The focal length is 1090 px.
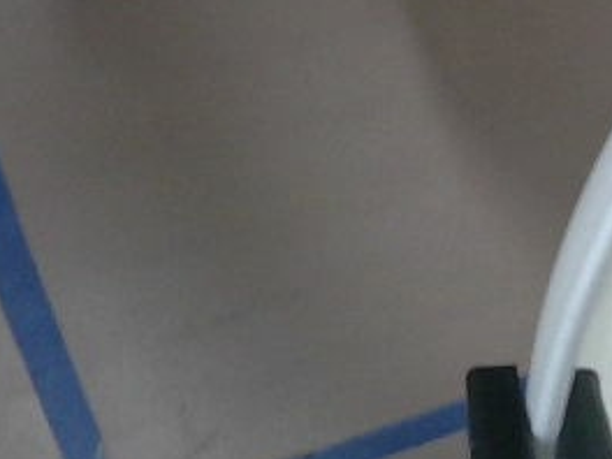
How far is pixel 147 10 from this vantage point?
24.0 cm

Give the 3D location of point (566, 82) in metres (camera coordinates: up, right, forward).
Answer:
(0.037, 0.065, 0.266)

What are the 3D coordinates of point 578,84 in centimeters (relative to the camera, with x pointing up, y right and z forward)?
(3.7, 6.8, 26.7)

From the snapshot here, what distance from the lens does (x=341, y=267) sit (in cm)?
27.4

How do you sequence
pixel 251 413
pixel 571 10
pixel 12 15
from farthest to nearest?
pixel 251 413 → pixel 571 10 → pixel 12 15

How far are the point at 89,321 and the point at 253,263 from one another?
1.59 inches

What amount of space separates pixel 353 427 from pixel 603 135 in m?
0.102

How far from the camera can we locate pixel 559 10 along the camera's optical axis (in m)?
0.258

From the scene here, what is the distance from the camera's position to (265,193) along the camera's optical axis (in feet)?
0.860

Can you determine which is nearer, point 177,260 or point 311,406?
point 177,260

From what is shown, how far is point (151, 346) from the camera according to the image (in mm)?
272

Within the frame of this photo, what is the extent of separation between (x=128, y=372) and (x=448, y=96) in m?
0.103

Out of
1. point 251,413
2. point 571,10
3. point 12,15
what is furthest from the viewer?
point 251,413

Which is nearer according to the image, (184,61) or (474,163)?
(184,61)

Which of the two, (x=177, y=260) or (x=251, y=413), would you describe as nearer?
(x=177, y=260)

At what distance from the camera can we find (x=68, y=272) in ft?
0.855

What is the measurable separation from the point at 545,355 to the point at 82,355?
0.521ft

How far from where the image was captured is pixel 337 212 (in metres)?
0.268

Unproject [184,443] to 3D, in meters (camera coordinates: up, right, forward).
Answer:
(-0.054, -0.030, 0.285)

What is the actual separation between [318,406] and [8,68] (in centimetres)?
11.5

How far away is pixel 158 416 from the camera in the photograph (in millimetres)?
280

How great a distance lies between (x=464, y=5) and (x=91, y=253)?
104 mm

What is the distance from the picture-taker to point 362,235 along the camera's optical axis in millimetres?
272
